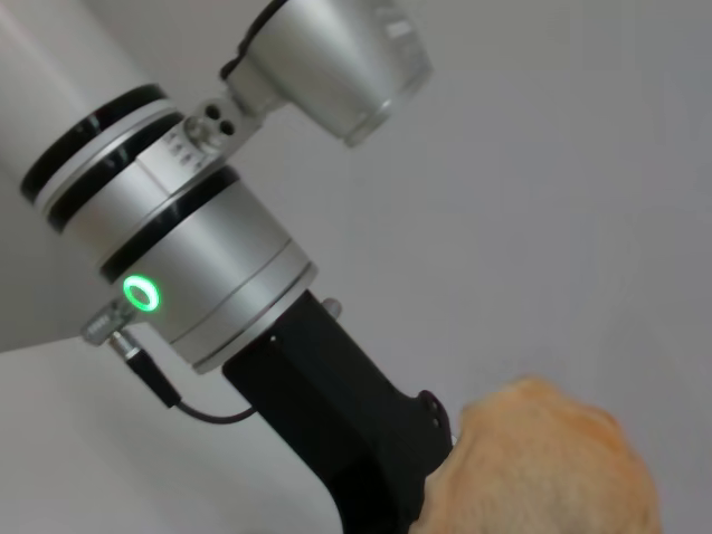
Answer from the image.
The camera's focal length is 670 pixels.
[request] Who is nearer to the camera, the spot at pixel (143, 507) or the spot at pixel (34, 422)?
[reply] spot at pixel (143, 507)
[request] Who is nearer to the camera, the spot at pixel (47, 503) or the spot at pixel (218, 427)?
[reply] spot at pixel (47, 503)
[request] I want to know how far the spot at pixel (98, 473) is from the spot at pixel (103, 450). Use centimetres. Digits only.
[reply] 2.5
[request] Range to the spot at pixel (98, 473) (centimetres)? Digits only.
[reply] 47.0
